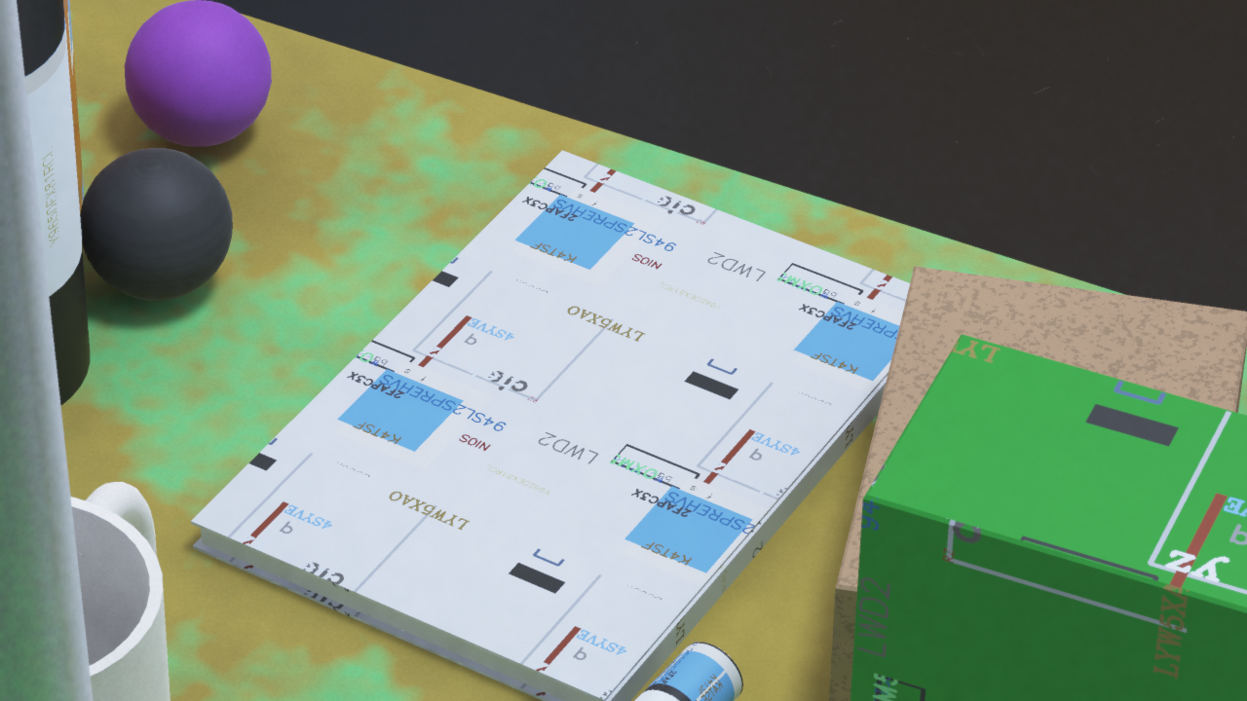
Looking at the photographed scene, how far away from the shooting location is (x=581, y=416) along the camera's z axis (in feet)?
4.289

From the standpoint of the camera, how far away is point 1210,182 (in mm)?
2458

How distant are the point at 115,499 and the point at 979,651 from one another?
0.240 meters

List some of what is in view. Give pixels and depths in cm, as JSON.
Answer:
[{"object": "book", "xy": [570, 435], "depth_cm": 130.1}]

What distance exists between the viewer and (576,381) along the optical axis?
1.318 m

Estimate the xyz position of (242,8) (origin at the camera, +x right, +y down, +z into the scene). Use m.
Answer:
(-0.203, -0.182, 2.560)

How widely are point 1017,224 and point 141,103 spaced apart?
1.092m

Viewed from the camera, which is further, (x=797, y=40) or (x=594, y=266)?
(x=797, y=40)

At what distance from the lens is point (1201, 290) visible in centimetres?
239.1

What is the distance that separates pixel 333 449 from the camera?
4.250 ft

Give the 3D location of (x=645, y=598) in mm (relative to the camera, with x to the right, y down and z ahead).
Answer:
(6, 65, 1253)

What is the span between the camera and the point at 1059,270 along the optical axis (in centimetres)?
240.2

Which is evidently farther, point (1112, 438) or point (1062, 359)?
point (1062, 359)

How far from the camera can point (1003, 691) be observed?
3.439 feet

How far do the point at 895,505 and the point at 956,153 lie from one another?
1.455 meters

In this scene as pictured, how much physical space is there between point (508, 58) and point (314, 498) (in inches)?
49.75

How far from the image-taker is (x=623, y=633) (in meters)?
1.243
